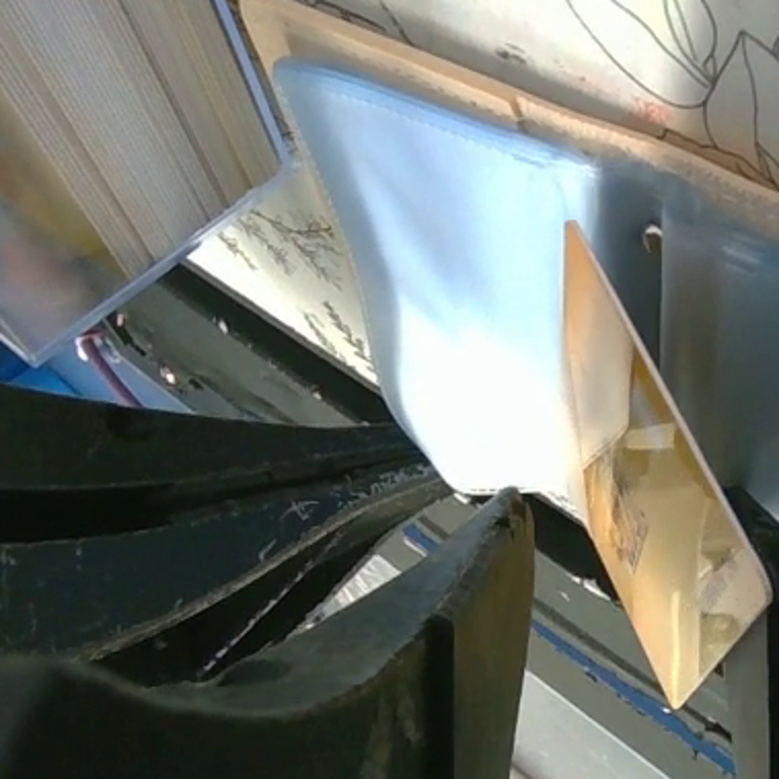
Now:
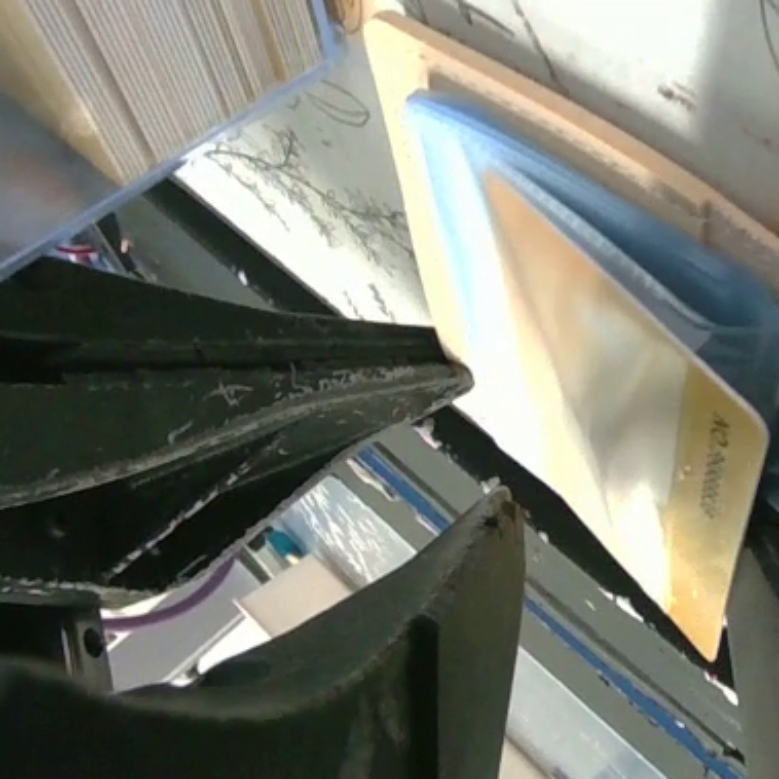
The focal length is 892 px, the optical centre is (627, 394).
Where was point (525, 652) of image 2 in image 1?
[531, 665]
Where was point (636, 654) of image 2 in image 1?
[614, 641]
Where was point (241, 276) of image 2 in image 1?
[221, 325]
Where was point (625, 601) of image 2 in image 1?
[592, 582]
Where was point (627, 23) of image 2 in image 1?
out of view
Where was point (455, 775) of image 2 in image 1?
on the gripper
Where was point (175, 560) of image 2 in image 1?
moved
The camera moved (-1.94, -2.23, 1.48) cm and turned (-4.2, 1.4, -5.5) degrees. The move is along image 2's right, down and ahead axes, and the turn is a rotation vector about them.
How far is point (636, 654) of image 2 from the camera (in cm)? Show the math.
Same point in image 1: (614, 641)
Lens distortion: small
With the camera's turn undone = (614, 641) rotated by (4.2, -1.4, 5.5) degrees = (572, 569)
Disparity in y = 569 − 654 = -85 px
Pixels from centre = 569 − 394 = 175 px
Depth = (focal length × move down − pixels from centre × move ahead) ÷ disparity = (892 × (-2.23) − 175 × 1.48) ÷ (-85) = (-1989.16 − 259) ÷ (-85) = -2248.16 ÷ (-85) = 26.4 cm
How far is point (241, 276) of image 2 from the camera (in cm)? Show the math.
Same point in image 1: (221, 325)
Lens distortion: small
With the camera's turn undone = (221, 325) rotated by (4.2, -1.4, 5.5) degrees = (202, 217)
Disparity in y = 217 − 276 = -59 px
Pixels from centre = 217 − 394 = -177 px
Depth = (focal length × move down − pixels from centre × move ahead) ÷ disparity = (892 × (-2.23) − (-177) × 1.48) ÷ (-59) = (-1989.16 − (-261.96)) ÷ (-59) = -1727.2 ÷ (-59) = 29.3 cm
